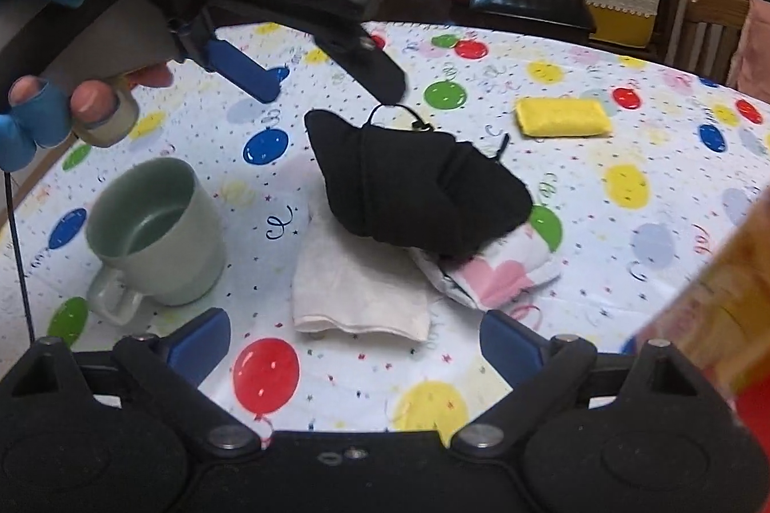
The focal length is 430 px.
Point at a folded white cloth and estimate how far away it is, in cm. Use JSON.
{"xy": [361, 288], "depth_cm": 23.5}
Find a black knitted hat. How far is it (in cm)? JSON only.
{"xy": [413, 185], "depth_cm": 24.3}
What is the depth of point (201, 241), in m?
0.255
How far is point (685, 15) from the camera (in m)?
0.604
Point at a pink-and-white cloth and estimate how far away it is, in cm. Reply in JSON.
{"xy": [493, 277], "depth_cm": 23.4}
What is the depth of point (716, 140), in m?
0.318
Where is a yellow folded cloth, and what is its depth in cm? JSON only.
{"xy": [564, 117], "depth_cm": 33.5}
